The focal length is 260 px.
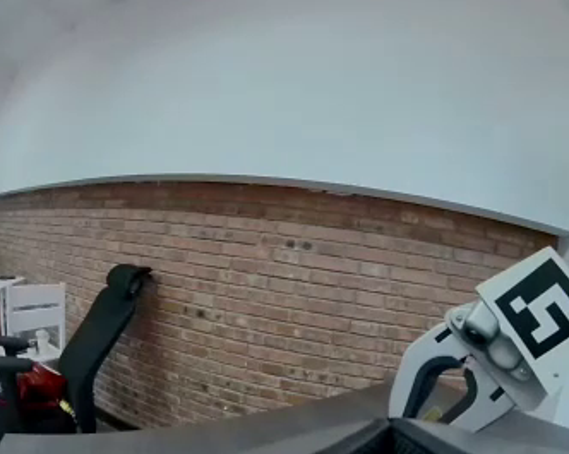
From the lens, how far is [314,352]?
0.95 m

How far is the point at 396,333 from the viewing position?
0.85 metres

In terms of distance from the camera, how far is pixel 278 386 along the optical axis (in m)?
0.98

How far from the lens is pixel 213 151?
3.687 ft

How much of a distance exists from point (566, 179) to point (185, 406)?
197.0 cm

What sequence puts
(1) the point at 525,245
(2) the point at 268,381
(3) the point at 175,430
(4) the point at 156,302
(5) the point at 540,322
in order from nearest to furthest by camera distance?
(5) the point at 540,322 < (3) the point at 175,430 < (1) the point at 525,245 < (2) the point at 268,381 < (4) the point at 156,302

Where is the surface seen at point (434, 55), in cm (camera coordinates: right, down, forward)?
(53.4, -74.5, 89.1)

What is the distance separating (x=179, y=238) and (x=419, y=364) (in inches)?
49.23

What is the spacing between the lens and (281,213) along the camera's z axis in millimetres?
1103

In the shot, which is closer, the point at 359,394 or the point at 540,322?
the point at 540,322

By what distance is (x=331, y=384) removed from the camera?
0.90 m

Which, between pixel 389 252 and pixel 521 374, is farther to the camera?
pixel 389 252

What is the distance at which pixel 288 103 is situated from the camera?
41.25 inches

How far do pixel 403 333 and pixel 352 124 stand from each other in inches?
32.06

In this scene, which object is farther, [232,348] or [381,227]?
[232,348]

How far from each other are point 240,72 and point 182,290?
0.98 m

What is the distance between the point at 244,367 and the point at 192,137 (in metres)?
0.99

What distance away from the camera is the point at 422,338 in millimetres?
177

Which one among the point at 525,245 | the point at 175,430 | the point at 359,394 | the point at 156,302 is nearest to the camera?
the point at 175,430

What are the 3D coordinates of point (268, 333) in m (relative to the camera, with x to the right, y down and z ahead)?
(-0.084, 0.425, 1.033)

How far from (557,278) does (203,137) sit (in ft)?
4.09

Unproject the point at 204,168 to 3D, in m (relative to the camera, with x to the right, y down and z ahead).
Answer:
(-0.324, -0.236, 1.122)

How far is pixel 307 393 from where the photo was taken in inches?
36.64
